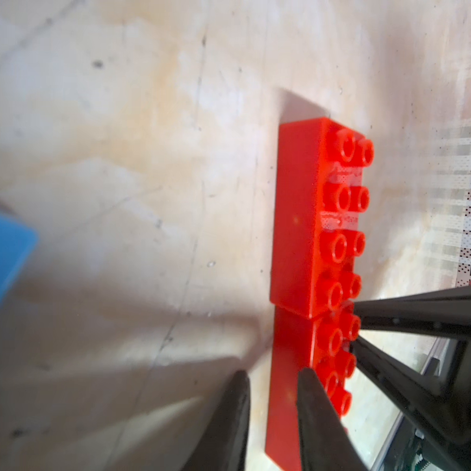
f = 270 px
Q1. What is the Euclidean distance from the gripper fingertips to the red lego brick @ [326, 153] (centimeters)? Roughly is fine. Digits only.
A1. 8

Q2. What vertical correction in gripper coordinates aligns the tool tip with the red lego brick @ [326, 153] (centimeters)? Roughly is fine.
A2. 7 up

